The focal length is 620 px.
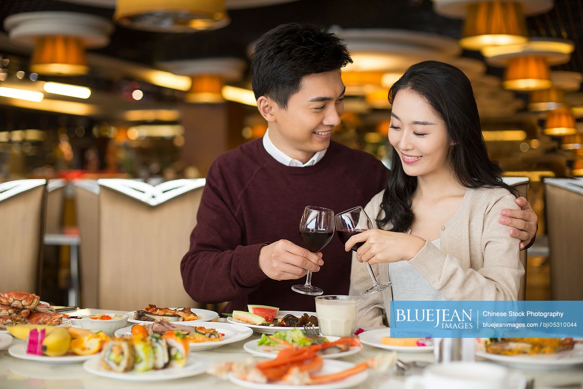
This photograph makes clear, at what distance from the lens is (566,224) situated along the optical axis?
8.03ft

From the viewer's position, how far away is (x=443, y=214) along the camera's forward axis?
1.89m

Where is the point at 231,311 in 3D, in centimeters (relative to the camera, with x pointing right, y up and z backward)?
(-21, -40, -214)

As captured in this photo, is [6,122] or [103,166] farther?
[103,166]

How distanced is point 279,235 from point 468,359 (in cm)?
114

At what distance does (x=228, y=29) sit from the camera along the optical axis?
8898 mm

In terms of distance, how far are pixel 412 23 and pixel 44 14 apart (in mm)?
4943

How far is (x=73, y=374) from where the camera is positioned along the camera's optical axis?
116 cm

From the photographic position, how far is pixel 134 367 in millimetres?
1099

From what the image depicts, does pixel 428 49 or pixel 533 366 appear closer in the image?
pixel 533 366

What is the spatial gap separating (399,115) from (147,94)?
11.9 metres

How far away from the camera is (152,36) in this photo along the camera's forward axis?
9250mm

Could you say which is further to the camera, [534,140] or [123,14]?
[534,140]

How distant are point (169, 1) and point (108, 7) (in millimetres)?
4174

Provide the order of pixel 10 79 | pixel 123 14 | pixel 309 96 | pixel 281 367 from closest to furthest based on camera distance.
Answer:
pixel 281 367
pixel 309 96
pixel 123 14
pixel 10 79

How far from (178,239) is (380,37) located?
6.92 metres

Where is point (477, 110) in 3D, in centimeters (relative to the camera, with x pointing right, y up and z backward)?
(55, 25, -184)

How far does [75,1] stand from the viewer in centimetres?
657

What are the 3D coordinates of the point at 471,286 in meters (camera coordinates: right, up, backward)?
(0.44, -0.22, -1.51)

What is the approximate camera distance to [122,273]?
2.33 meters

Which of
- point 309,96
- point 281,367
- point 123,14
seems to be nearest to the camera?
point 281,367

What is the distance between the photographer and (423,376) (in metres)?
0.81

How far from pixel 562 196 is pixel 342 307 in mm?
1472
